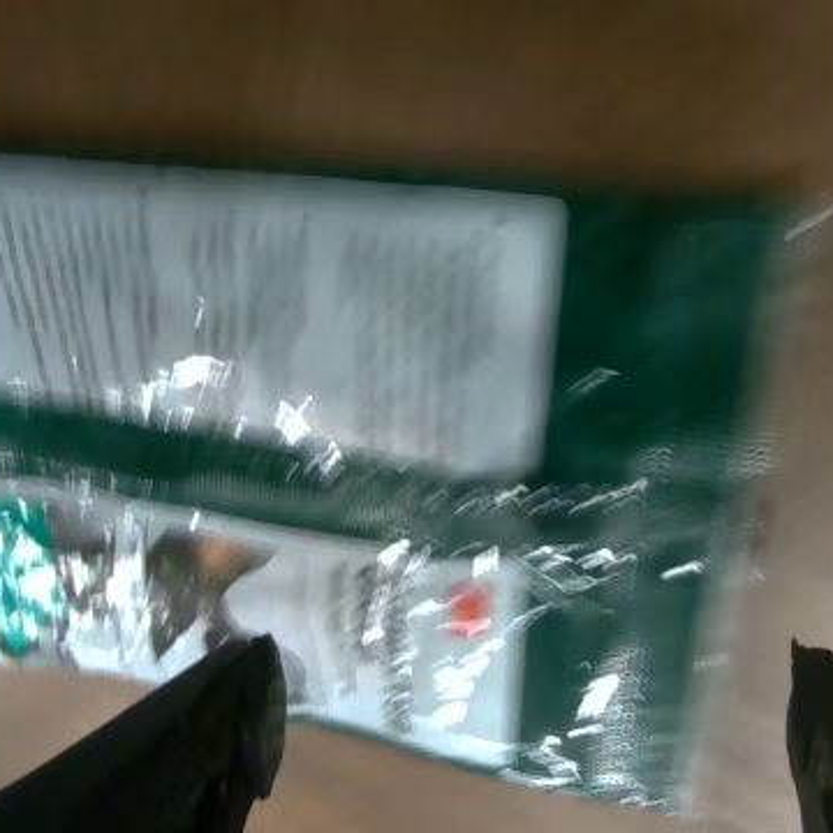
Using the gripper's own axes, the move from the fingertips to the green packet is 7 centimetres to the left, 0 centimetres up and 9 centimetres forward.
